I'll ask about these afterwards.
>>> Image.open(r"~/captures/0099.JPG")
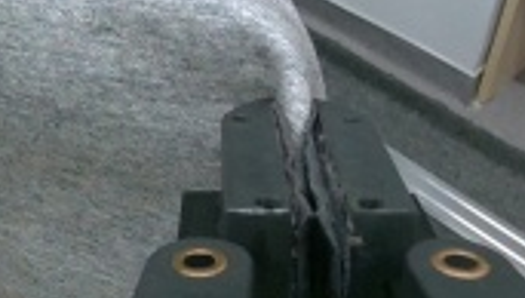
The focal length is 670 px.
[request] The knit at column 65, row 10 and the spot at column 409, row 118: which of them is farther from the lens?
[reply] spot at column 409, row 118
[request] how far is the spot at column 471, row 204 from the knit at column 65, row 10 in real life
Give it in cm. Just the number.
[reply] 131.4
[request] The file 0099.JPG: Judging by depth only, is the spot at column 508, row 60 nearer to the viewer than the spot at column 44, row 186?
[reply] nope
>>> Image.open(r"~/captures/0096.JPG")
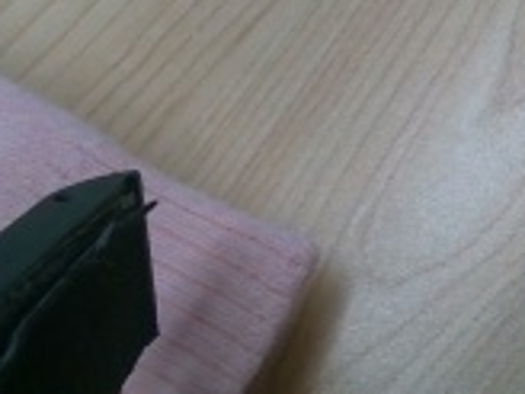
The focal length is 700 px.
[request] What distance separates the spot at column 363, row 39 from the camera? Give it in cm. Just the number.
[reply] 14.5
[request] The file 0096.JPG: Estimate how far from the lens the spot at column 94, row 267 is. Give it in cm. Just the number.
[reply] 8.3
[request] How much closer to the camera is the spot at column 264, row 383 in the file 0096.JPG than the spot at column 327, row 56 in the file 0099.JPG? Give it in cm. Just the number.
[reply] 154.1
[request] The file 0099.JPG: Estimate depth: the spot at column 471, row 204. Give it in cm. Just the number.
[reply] 133.8
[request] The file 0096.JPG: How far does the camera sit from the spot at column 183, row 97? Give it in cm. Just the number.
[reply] 15.3
